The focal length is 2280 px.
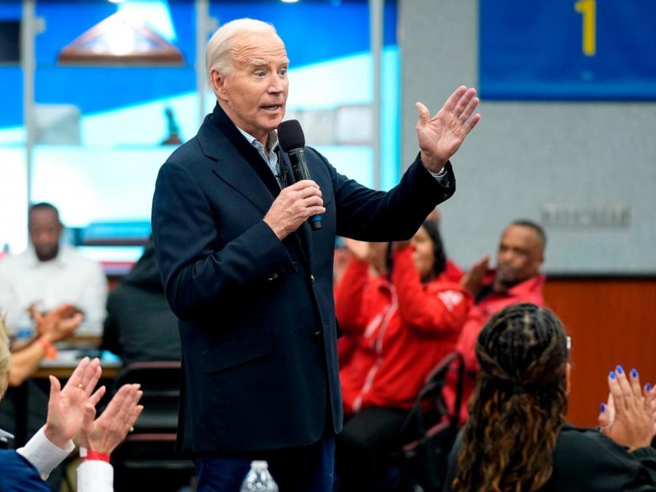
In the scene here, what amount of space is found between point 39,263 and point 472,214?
10.4 feet

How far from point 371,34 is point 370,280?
17.9 ft

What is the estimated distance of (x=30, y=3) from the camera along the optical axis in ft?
49.8

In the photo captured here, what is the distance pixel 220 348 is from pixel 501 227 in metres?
10.5

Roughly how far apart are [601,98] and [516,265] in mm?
4597

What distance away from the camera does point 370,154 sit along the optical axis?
1530cm

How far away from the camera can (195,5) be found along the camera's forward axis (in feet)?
49.9

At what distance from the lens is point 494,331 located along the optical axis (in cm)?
446

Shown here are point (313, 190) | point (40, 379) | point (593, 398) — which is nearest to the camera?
point (313, 190)

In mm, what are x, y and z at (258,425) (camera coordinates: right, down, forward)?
(-134, 348, 4415)

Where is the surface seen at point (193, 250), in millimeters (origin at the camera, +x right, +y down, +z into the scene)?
(-259, 8, 4388)

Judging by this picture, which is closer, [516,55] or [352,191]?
[352,191]

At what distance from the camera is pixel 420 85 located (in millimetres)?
14834

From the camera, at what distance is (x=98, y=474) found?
390 centimetres

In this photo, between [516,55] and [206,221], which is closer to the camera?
[206,221]

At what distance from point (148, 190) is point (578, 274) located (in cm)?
311

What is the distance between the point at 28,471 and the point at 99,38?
1171 centimetres

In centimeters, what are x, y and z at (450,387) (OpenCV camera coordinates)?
(50, 59, 941)

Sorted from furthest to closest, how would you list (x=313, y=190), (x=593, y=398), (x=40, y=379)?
(x=593, y=398)
(x=40, y=379)
(x=313, y=190)

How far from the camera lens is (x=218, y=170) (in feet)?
14.9

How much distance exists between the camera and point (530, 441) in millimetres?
4292

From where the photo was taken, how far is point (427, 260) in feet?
33.1

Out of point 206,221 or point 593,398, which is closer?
point 206,221
